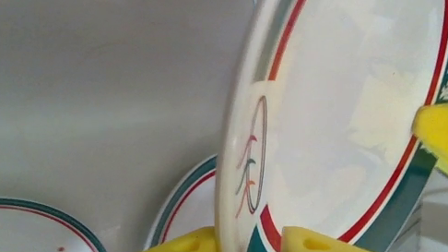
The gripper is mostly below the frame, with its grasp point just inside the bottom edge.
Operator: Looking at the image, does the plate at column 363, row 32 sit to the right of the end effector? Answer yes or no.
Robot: Yes.
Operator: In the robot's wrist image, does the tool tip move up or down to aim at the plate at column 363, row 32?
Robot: Up.
